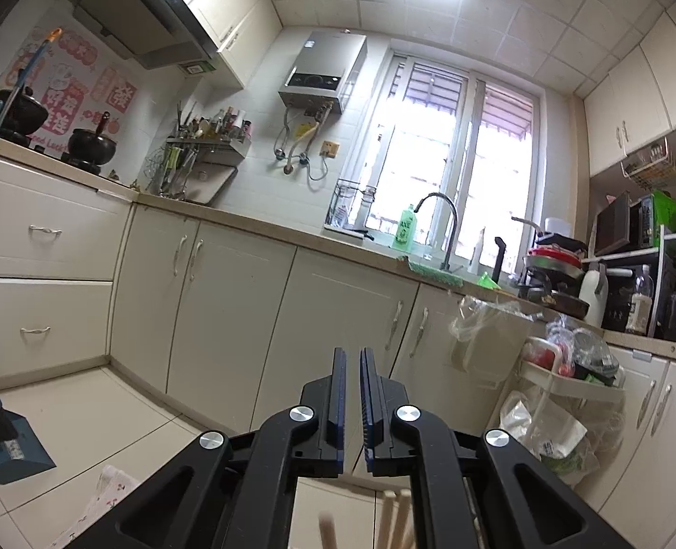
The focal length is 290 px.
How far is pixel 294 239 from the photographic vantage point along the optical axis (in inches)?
34.00

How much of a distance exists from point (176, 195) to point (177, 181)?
92 millimetres

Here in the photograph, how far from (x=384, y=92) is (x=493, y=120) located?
0.730 m

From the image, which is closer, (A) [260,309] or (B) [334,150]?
(A) [260,309]

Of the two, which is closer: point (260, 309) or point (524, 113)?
point (260, 309)

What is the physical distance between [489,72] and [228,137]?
1.731 metres

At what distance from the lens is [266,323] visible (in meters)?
0.869

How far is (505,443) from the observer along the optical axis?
0.197 feet

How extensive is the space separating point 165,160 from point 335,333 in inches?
55.34

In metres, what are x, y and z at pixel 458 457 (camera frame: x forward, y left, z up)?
(0.059, -0.030, -0.047)

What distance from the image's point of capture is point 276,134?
147.7 cm

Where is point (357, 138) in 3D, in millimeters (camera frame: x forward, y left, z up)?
(1455, -99, 738)

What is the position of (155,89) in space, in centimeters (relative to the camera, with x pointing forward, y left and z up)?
(123.5, 112.1, 113.3)

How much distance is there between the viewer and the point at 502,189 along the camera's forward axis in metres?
1.440

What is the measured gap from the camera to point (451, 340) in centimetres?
77.2

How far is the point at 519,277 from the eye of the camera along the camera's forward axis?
1.302m

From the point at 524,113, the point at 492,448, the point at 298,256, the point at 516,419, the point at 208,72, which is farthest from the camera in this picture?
the point at 524,113

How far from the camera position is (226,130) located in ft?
4.546

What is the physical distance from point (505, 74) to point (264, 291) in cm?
201.1

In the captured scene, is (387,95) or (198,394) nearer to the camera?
(198,394)

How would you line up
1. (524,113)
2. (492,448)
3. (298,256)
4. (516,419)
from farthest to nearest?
(524,113), (298,256), (516,419), (492,448)

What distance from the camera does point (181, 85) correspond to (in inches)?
55.93

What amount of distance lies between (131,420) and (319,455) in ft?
3.653
